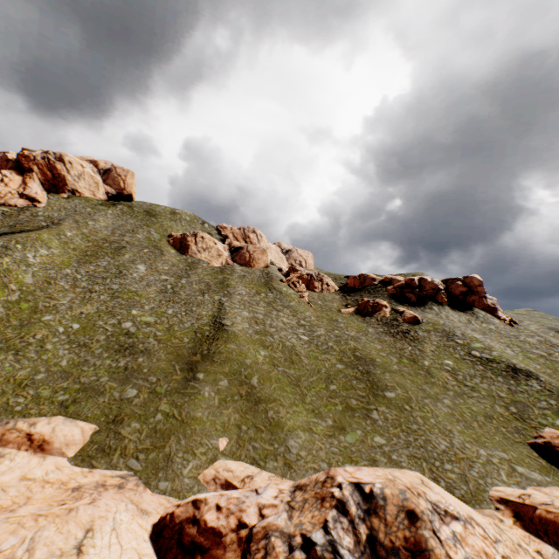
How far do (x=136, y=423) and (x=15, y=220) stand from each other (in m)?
58.2

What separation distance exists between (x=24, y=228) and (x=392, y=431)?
68.9m

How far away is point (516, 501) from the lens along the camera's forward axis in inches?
766

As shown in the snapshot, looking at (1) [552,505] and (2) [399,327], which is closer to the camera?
(1) [552,505]

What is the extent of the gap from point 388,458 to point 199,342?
23.9 meters

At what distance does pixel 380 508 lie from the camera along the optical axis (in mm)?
13727

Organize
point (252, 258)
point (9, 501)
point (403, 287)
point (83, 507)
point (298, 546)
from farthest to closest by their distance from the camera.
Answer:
point (252, 258) > point (403, 287) > point (9, 501) > point (83, 507) > point (298, 546)

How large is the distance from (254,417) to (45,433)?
615 inches

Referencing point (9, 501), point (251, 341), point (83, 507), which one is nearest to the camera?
point (83, 507)

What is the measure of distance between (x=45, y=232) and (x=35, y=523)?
51485mm

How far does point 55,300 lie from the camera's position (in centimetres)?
3797

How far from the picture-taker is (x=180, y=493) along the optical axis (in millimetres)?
18656

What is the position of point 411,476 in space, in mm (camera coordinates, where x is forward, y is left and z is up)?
(16750, -7930, -11804)

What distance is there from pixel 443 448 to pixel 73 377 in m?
35.3

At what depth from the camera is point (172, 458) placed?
68.1 feet

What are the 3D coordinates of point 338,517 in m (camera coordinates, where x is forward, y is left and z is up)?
(13.22, -2.79, -11.26)

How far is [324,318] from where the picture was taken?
169 ft

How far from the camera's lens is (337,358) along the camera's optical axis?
38406mm

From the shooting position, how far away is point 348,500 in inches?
553

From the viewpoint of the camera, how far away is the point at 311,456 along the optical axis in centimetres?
2256

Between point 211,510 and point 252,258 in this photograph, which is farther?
point 252,258

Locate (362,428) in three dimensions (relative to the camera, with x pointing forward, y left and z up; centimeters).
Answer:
(2614, -780, -1393)

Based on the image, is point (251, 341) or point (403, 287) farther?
point (403, 287)
